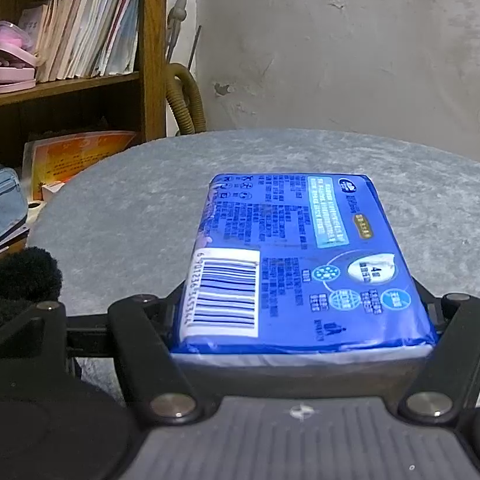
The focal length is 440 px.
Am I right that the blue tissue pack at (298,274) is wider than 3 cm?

yes

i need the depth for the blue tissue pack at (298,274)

The camera is 10.9 cm from the blue tissue pack at (298,274).

